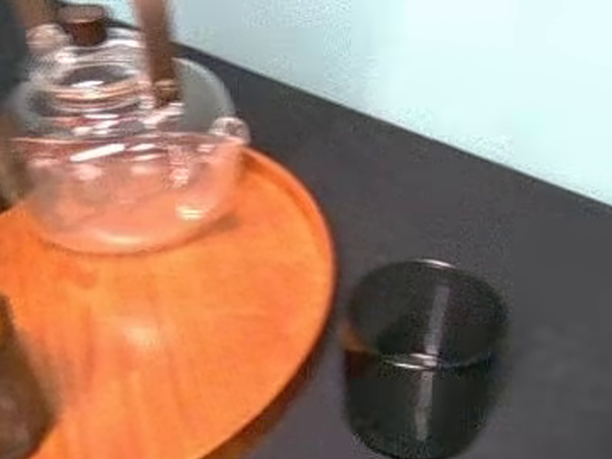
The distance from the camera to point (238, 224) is 41.7 centimeters.
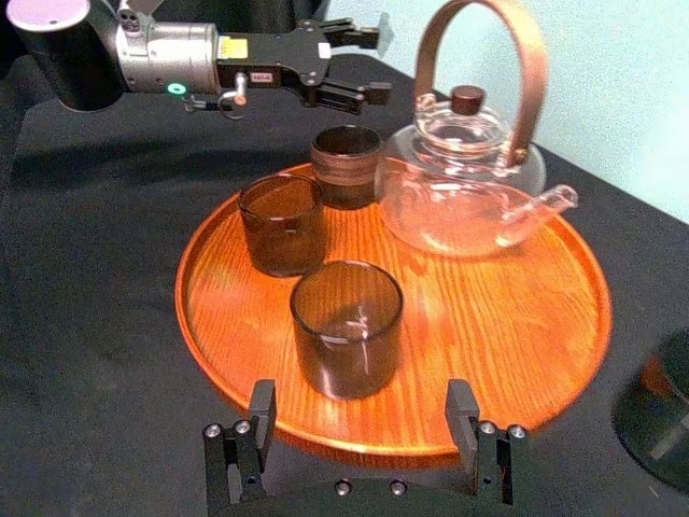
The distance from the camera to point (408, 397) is 26.3 centimeters.
